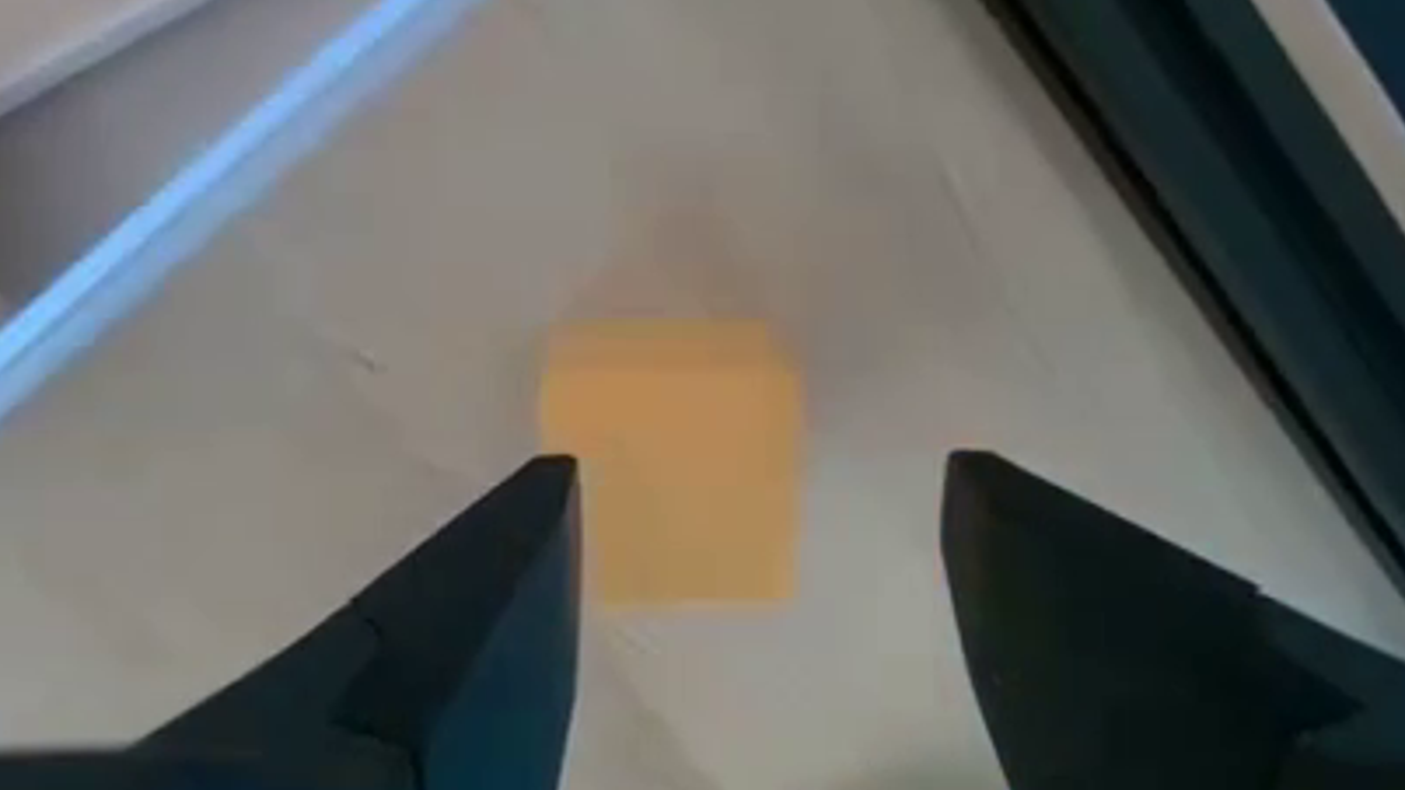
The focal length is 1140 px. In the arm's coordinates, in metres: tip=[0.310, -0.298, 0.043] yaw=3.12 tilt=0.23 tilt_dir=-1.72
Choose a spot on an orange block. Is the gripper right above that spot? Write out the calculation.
Orange block: at (672, 459)
Going straight down, the gripper lands at: (723, 459)
Gap right in the picture ≈ -0.006 m
Gap up in the picture ≈ 0.000 m
Picture right, in the arm's axes = (cos(yaw), sin(yaw)) = (cos(3.12), sin(3.12)) = (-1.000, 0.022)
Picture up, in the arm's axes = (-sin(yaw), cos(yaw)) = (-0.022, -1.000)
Move = gap right · picture right + gap up · picture up = -0.006 · (-1.000, 0.022) + 0.000 · (-0.022, -1.000) = (0.006, 0.000) m
Goal = tip + move = (0.310, -0.298) + (0.006, 0.000) = (0.316, -0.298) m
Distance to move = √(0.006² + 0.000²) = 0.006 m
Lined up (within 0.02 m)? 0.006 < 0.02, so yes
